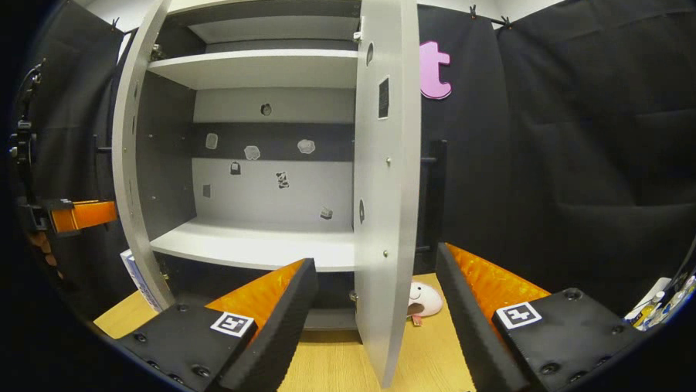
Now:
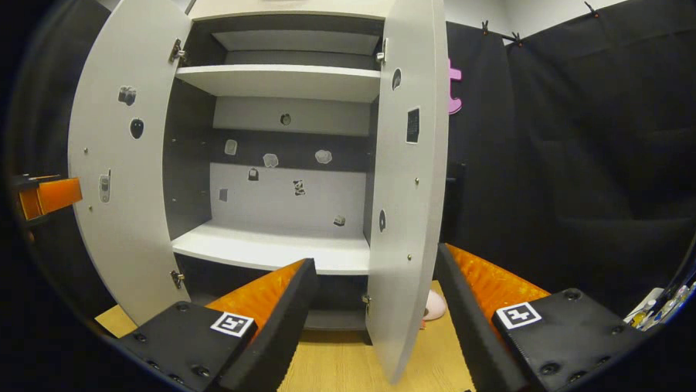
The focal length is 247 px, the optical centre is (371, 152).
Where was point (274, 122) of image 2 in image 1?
[254, 113]
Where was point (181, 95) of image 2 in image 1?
[159, 90]
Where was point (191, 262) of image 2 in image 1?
[175, 262]
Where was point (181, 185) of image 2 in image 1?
[161, 183]
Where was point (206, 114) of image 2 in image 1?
[186, 108]
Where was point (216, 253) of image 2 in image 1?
[201, 251]
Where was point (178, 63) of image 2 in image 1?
[151, 57]
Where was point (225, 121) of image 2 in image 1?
[206, 115]
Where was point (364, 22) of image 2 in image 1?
[341, 4]
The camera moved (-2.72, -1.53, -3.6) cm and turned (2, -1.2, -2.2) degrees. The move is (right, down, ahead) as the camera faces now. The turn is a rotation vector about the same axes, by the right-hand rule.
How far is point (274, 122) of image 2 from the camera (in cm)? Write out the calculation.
Same point in image 1: (254, 113)
Lens distortion: too large to triangulate
Depth ≈ 70.1 cm
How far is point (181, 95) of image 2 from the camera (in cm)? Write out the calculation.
Same point in image 1: (159, 90)
Lens distortion: too large to triangulate
Depth ≈ 45.3 cm
